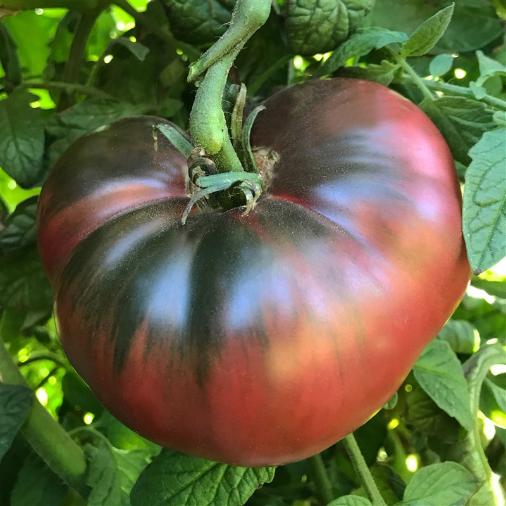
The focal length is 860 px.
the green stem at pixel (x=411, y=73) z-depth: 25.6cm
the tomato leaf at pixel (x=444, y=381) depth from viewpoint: 26.7cm
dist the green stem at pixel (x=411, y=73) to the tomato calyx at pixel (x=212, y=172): 7.8cm
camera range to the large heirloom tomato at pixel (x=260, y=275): 19.5cm
